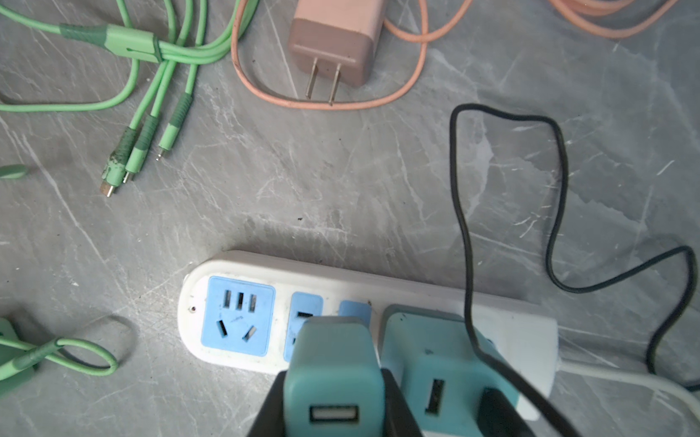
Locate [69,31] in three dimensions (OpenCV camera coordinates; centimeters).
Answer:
(-15.3, -9.5, 14.8)

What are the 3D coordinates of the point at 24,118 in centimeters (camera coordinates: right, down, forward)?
(-19.2, -5.5, 15.8)

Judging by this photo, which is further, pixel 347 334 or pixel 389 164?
pixel 389 164

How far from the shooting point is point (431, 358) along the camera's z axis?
96 mm

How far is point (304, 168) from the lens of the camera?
0.165 m

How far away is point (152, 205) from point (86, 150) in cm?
4.9

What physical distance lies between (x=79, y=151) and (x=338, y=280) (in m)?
0.169

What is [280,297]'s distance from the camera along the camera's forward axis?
138mm

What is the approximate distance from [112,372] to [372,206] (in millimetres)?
185

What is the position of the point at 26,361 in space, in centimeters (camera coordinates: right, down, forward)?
(-17.3, 7.1, 14.1)

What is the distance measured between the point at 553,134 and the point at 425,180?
78 millimetres

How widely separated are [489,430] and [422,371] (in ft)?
0.079

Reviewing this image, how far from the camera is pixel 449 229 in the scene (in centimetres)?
17.0

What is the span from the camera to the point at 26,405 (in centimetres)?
16.2

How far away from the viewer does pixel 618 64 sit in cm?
17.2

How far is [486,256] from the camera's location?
6.74 inches

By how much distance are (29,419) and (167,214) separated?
0.149m

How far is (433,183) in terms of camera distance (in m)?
0.169

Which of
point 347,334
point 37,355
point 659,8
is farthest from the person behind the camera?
point 659,8

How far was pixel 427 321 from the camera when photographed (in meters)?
0.120

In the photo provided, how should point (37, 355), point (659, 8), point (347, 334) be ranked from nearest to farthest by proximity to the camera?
point (347, 334) < point (37, 355) < point (659, 8)

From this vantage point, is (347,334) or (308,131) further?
(308,131)
